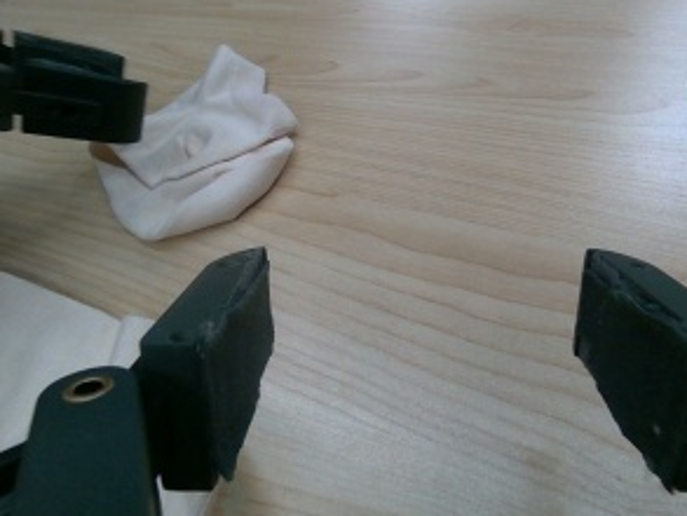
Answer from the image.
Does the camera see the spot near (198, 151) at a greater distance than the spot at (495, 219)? Yes
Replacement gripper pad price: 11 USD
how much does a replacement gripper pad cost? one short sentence A replacement gripper pad costs 11 USD.
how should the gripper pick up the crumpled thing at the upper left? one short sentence Pinch a raised fold gently and lift slowly so it doesn't slip out.
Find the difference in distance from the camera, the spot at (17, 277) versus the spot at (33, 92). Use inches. 1.7 inches
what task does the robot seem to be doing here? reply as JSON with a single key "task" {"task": "handling or folding cloth on a table"}
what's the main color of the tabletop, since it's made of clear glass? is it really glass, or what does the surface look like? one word Wood
